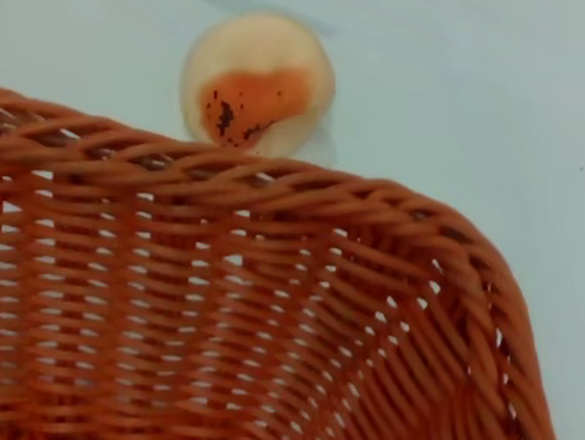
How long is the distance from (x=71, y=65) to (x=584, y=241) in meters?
0.232

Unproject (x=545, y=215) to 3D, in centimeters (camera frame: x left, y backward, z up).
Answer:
(-11.1, -41.1, 0.2)

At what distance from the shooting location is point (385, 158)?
1.314 ft

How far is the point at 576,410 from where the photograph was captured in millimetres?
349

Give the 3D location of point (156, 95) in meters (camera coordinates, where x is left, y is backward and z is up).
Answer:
(0.057, -0.393, 0.052)

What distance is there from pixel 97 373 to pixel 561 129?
27.7 cm

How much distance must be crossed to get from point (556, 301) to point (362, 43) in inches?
6.04

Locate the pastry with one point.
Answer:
(258,82)

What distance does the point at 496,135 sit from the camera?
1.430ft

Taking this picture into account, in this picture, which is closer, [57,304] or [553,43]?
[57,304]

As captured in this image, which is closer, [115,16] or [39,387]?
[39,387]

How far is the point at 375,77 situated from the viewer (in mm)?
434

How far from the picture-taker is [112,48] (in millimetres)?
402

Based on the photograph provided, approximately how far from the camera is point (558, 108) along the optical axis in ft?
1.529

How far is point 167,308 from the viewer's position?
250 mm

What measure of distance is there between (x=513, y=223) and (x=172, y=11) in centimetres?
18.0

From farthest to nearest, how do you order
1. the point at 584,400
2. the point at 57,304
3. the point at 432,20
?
the point at 432,20
the point at 584,400
the point at 57,304

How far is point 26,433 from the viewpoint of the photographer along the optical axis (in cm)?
28.2
